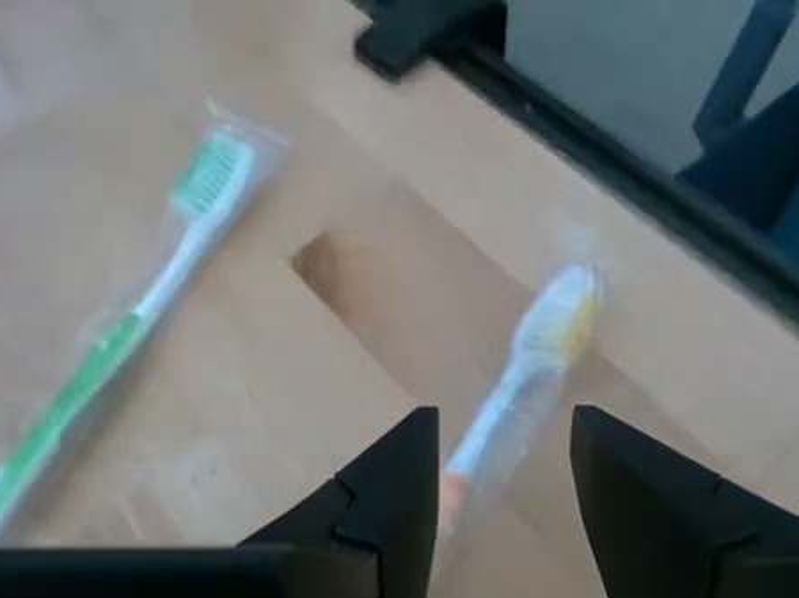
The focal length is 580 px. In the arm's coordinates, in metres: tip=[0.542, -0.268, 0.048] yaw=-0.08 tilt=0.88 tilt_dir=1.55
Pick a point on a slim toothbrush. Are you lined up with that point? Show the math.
Slim toothbrush: at (556, 325)
Spot straight below the gripper: (501, 477)
Offset right in the image ≈ 0.017 m
Offset up in the image ≈ 0.040 m
Image right, in the arm's axes = (cos(yaw), sin(yaw)) = (cos(-0.08), sin(-0.08)) = (0.997, -0.080)
Image up, in the arm's axes = (-sin(yaw), cos(yaw)) = (0.080, 0.997)
Move = offset right × image right + offset up × image up = 0.017 × (0.997, -0.080) + 0.040 × (0.080, 0.997) = (0.020, 0.039) m
Target = tip + move = (0.542, -0.268) + (0.020, 0.039) = (0.562, -0.229) m
Length of the move = √(0.020² + 0.039²) = 0.044 m
Lined up (within 0.02 m)? 0.044 ≥ 0.02, so no
